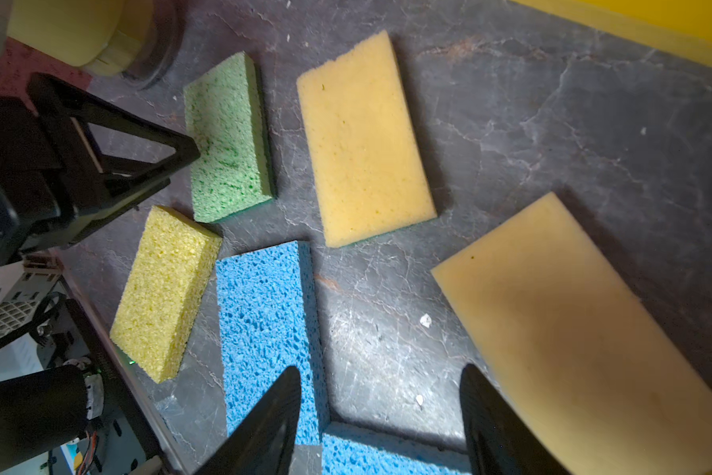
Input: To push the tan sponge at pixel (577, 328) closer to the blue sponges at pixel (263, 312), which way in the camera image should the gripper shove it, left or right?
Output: left
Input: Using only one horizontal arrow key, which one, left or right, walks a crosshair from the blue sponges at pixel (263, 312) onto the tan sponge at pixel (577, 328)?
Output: right
